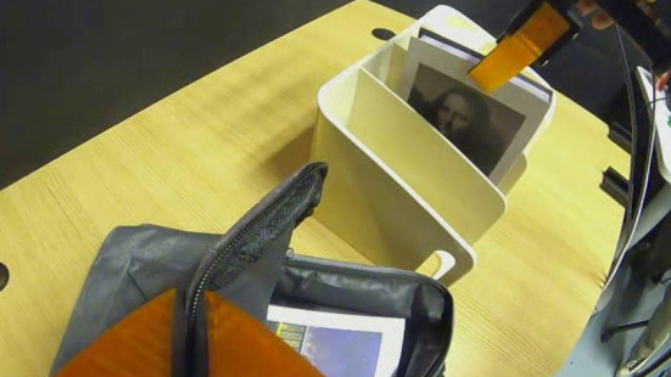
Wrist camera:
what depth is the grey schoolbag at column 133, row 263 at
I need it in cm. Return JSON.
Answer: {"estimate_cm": 37.5}
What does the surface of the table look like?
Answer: It has a light, streaky wood grain.
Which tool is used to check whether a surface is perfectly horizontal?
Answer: A spirit level.
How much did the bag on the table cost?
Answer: Can't tell from the photo.
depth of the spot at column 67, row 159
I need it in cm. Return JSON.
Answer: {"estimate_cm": 47.0}
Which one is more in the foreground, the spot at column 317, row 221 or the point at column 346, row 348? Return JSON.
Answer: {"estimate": "point at column 346, row 348"}
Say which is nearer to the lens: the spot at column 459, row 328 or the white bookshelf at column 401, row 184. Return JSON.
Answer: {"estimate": "white bookshelf at column 401, row 184"}
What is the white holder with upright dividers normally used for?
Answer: It is normally used to keep books, magazines or papers upright and sorted.
